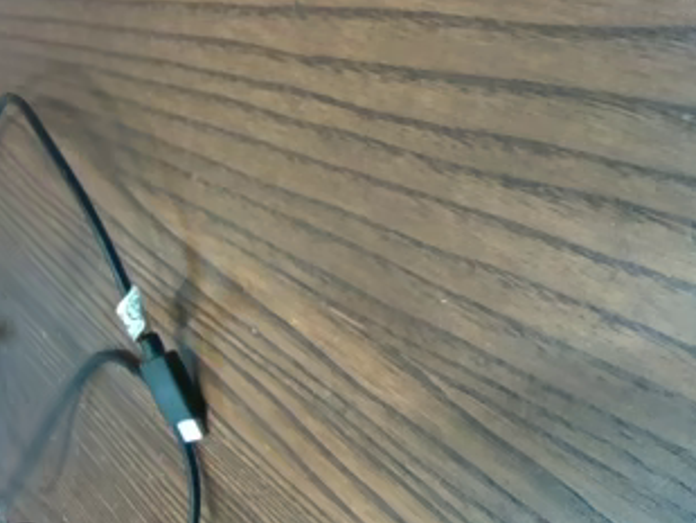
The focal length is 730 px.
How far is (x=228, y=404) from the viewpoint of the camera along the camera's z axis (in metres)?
0.209

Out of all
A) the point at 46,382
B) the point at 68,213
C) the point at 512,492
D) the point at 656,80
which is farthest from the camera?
the point at 46,382

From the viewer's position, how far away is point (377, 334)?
161 millimetres

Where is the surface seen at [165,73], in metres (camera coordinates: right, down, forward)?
(-0.050, -0.052, 0.215)

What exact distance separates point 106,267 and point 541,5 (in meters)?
0.182

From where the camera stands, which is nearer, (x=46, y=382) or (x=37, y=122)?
(x=37, y=122)

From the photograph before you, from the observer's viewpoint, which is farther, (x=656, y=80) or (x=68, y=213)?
(x=68, y=213)

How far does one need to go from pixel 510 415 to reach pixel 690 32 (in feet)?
0.239

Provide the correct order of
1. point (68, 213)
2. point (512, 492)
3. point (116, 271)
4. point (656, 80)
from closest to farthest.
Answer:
point (656, 80)
point (512, 492)
point (116, 271)
point (68, 213)

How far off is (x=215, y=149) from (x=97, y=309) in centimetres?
9.7

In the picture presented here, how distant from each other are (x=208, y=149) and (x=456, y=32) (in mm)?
88

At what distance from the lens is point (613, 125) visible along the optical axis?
0.374 ft

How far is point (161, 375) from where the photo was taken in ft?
0.714

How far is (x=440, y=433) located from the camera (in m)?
0.149

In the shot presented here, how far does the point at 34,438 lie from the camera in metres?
0.331

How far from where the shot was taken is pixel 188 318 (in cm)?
22.1

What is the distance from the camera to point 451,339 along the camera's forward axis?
144 millimetres

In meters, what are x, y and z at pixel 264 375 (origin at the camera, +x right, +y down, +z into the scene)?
(-0.021, 0.030, 0.195)

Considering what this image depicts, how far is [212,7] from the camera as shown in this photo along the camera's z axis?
19.4 cm

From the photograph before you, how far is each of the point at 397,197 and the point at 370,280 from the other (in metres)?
0.020

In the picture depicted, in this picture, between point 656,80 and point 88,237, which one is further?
point 88,237

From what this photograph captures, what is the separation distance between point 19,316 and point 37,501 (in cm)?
8.6

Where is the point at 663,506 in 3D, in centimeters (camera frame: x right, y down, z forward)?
(5.2, 4.0, 11.3)
